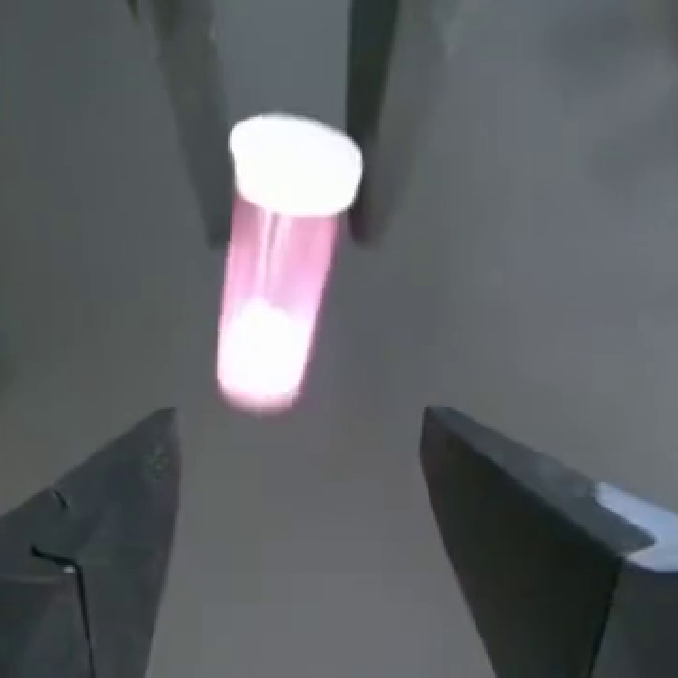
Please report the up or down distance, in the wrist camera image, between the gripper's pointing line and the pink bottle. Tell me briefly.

About 5cm up.

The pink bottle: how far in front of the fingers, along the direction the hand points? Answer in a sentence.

The pink bottle is 3cm ahead.

